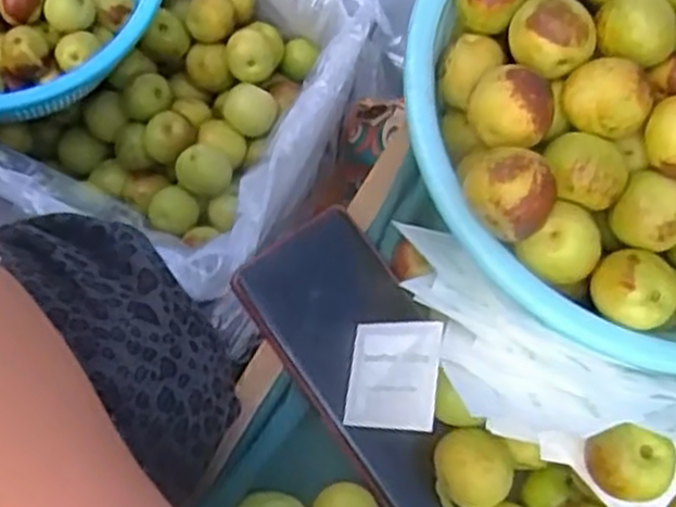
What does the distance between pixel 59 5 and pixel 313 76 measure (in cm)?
20.3

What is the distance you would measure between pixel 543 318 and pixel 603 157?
8.0cm

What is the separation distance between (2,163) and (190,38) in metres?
0.19

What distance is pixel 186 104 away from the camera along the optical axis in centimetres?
70.0

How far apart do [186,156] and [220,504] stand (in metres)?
0.31

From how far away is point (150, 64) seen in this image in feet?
2.30

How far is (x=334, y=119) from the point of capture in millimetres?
661

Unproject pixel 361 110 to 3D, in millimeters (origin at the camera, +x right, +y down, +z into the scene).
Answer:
(19, -117, 698)

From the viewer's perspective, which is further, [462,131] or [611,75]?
[462,131]

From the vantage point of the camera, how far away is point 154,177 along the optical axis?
68.9 centimetres

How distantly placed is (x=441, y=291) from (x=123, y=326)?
15.2cm

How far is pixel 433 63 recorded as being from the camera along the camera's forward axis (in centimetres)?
42.5

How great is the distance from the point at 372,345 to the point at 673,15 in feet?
0.70

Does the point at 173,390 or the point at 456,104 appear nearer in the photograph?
the point at 173,390

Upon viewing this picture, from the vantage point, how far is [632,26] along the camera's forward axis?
40.4cm

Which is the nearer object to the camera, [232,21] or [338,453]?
[338,453]

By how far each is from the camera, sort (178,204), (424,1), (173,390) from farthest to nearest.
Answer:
1. (178,204)
2. (424,1)
3. (173,390)

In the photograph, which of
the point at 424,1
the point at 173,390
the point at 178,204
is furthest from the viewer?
the point at 178,204

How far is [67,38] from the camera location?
2.068 feet

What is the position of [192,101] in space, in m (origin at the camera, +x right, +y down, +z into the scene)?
(-0.122, -0.128, 0.708)

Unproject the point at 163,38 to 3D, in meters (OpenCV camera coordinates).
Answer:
(-0.143, -0.175, 0.684)

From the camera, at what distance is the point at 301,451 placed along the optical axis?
43.3 cm

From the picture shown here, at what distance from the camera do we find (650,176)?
407 millimetres
